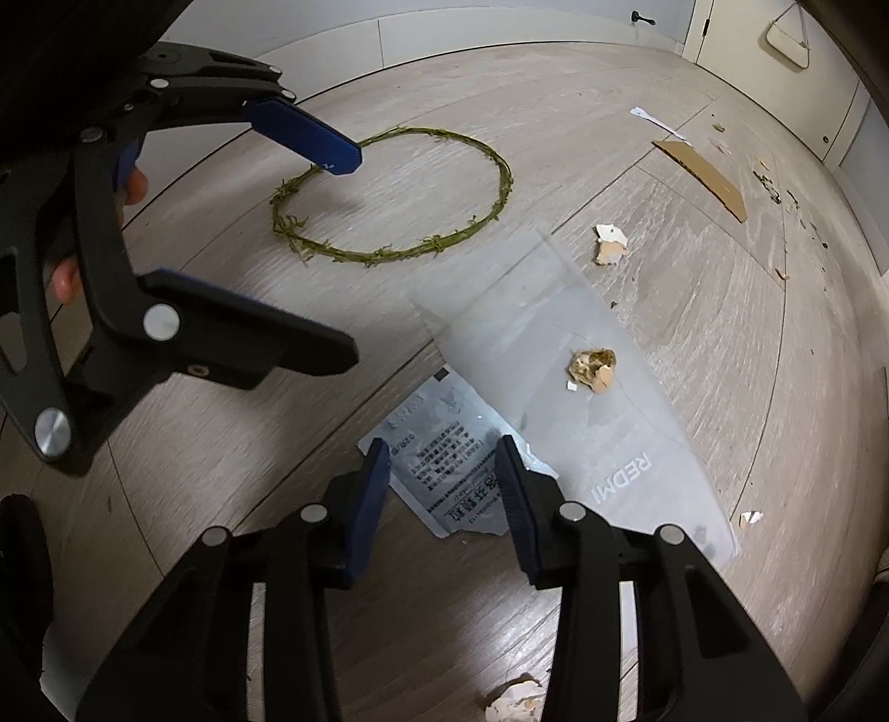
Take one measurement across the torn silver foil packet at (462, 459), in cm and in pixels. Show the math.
Actual size ≈ 4.9 cm
Endpoints: (409, 508), (505, 420)
Size in pixels = √((505 − 409)² + (508 − 420)²) = 130 px
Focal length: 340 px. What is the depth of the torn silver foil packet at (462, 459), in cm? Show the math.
Distance = focal length × actual size ÷ size in pixels = 340 × 4.9 ÷ 130 = 12.8 cm
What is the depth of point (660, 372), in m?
0.14
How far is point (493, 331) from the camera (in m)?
0.14
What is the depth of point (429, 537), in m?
0.11
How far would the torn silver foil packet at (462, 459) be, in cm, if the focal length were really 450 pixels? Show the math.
Distance = focal length × actual size ÷ size in pixels = 450 × 4.9 ÷ 130 = 17.0 cm
